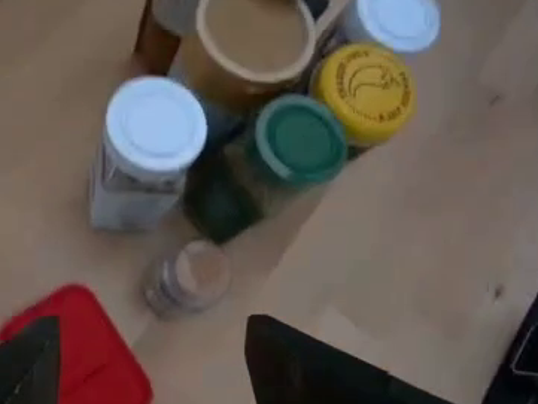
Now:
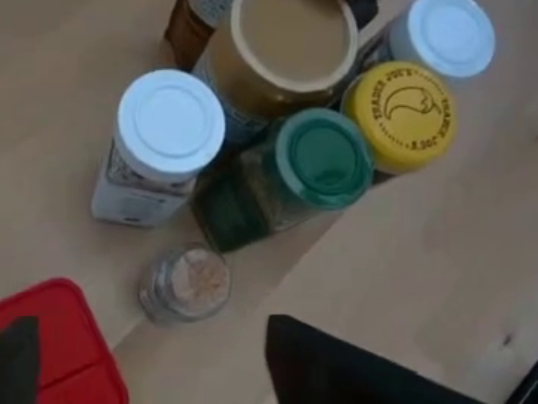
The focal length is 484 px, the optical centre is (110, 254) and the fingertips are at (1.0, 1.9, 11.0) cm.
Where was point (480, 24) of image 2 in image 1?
[424, 3]
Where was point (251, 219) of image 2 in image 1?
[241, 207]
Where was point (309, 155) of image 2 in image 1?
[287, 139]
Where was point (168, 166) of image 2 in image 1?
[160, 165]
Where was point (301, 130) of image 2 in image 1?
[277, 116]
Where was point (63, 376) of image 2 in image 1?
[87, 374]
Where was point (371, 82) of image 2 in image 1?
[334, 65]
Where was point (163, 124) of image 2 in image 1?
[150, 126]
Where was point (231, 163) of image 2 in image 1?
[216, 156]
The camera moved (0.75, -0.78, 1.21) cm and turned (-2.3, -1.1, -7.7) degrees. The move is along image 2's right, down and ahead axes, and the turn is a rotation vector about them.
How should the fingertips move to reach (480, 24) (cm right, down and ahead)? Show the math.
Match in image 1: (424, 3)
Lens distortion: small
Without the rotation = (424, 3) rotated by (2.3, 1.1, 7.7) degrees = (477, 21)
Disparity in x = 477 - 480 = -3 px, too small to triangulate
Estimated depth ≈ 22.5 cm
Right of the camera ≈ 17.5 cm
Down from the camera ≈ -10.9 cm
From the fingertips = (right, down, depth) - fingertips = (17.5, -10.9, 22.5) - (1.0, 1.9, 11.0) = (16.5, -12.8, 11.5) cm
Between the fingers? no
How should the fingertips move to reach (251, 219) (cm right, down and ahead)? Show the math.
Match in image 1: (241, 207)
Lens distortion: small
Without the rotation = (241, 207) rotated by (2.3, 1.1, 7.7) degrees = (258, 206)
Disparity in y = 206 - 219 = -13 px
Pixels from centre = 206 - 254 = -48 px
Depth = (focal length · move down - pixels from centre · move ahead) / disparity = (484 · (-0.78) - (-48) · 1.21) / (-13) = (-377.52 - (-58.08)) / (-13) = -319.44 / (-13) = 24.6 cm
Right of the camera = (x - centre x) · depth / focal length = (251 - 110) · 24.6 / 484 = 7.2 cm
Down from the camera = (y - centre y) · depth / focal length = (219 - 254) · 24.6 / 484 = -1.8 cm
From the fingertips = (right, down, depth) - fingertips = (7.2, -1.8, 24.6) - (1.0, 1.9, 11.0) = (6.2, -3.7, 13.6) cm
Between the fingers? no
